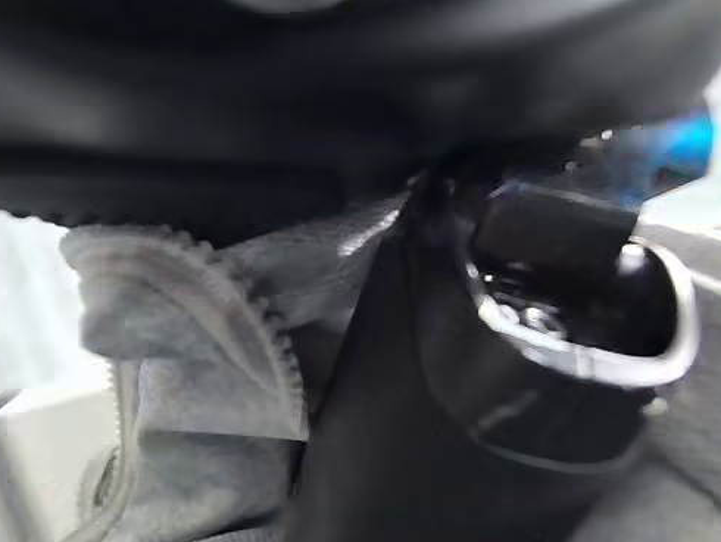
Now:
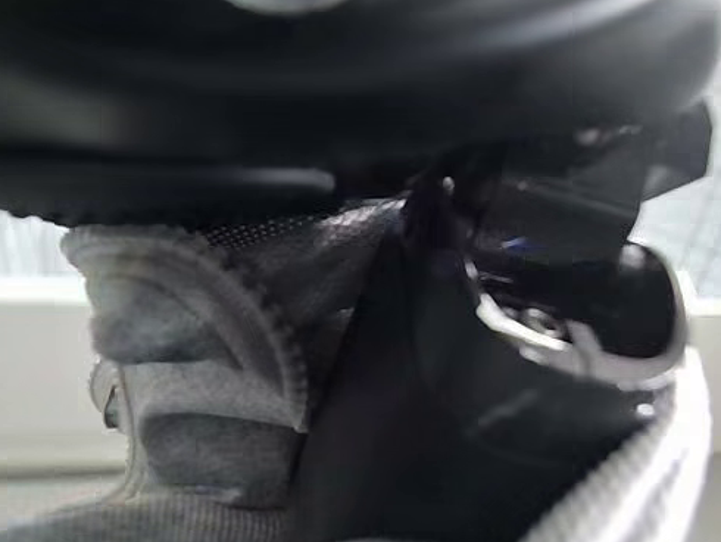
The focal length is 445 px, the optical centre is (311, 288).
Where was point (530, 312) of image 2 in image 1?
on the gripper
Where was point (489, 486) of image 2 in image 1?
on the gripper
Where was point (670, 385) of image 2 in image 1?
on the gripper
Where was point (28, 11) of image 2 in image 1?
on the gripper
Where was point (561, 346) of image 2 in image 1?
on the gripper
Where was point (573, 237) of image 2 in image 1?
on the gripper
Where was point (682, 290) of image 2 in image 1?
on the gripper
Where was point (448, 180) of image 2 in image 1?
on the gripper
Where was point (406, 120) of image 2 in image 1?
on the gripper
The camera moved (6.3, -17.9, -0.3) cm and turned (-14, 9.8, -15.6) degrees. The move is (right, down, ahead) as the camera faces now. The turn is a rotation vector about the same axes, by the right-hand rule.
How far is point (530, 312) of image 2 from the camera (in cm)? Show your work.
In image 1: it moves with the camera, so can't triangulate
Depth ≈ 6.4 cm
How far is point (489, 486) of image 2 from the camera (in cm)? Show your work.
In image 1: it moves with the camera, so can't triangulate
Depth ≈ 6.3 cm
